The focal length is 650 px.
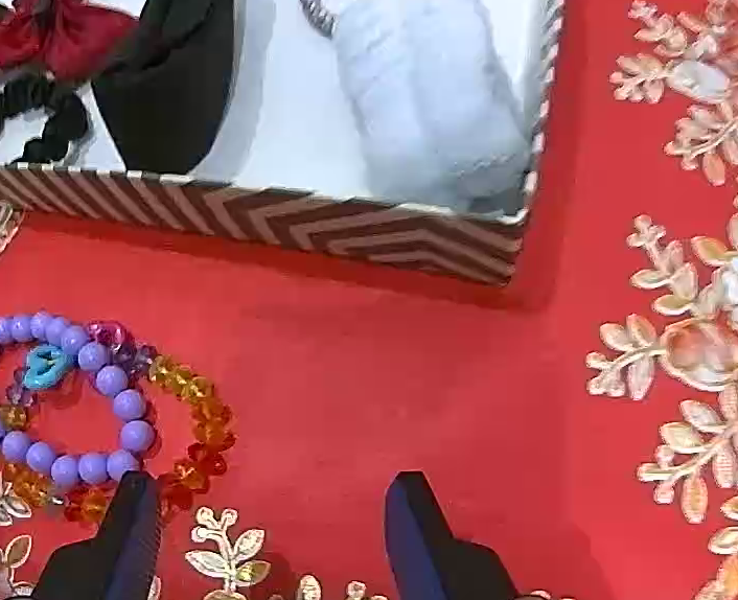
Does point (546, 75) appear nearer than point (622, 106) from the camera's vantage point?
Yes

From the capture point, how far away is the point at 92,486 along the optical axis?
0.17m

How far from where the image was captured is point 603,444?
0.16m

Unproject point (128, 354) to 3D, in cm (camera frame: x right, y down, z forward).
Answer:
(-7.2, 1.6, 18.3)

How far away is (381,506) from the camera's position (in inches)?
6.44

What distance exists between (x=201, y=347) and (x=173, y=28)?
0.331 ft

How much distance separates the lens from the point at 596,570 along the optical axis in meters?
0.15

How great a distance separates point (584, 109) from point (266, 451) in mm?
155

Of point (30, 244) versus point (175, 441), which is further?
point (30, 244)

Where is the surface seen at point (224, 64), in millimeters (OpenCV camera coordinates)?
(-47, -81, 206)

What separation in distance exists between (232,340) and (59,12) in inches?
7.17

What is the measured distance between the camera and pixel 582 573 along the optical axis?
0.493 feet

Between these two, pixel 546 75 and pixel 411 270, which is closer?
pixel 546 75

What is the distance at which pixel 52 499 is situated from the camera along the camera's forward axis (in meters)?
0.17

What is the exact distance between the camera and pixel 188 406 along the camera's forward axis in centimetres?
17.9

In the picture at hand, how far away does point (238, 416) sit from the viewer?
178mm

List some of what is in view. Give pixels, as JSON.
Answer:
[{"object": "orange bead bracelet", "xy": [199, 433]}]

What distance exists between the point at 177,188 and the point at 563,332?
4.54 inches
